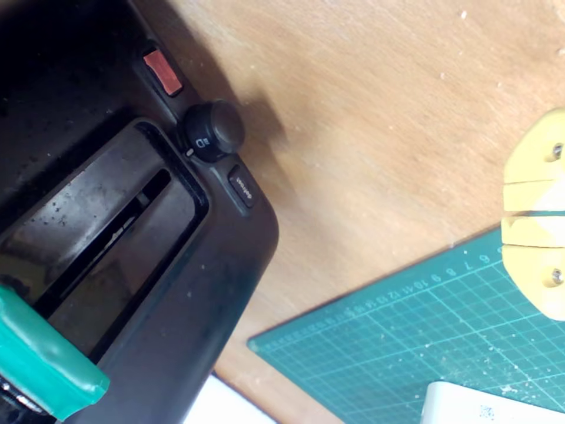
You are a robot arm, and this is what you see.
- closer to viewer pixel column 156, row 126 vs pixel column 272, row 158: pixel column 156, row 126
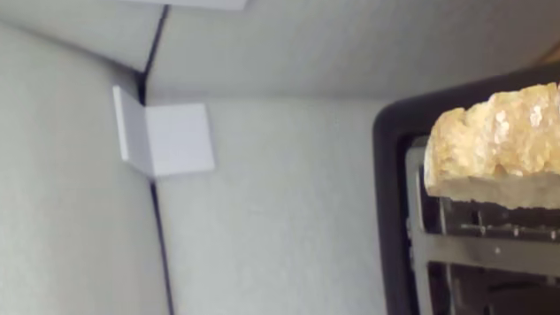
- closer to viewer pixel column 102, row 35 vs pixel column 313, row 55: pixel column 102, row 35
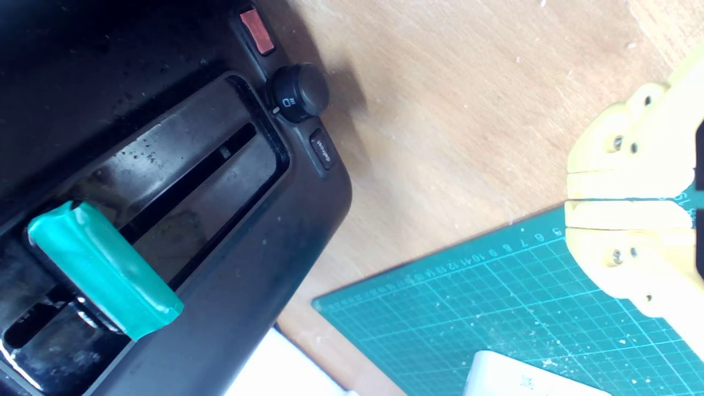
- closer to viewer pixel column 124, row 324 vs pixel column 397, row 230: pixel column 124, row 324
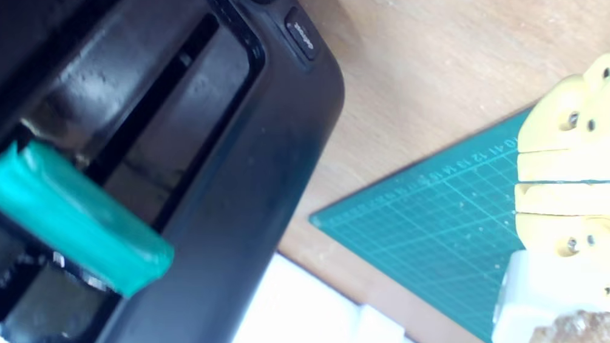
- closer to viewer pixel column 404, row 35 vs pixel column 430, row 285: pixel column 404, row 35
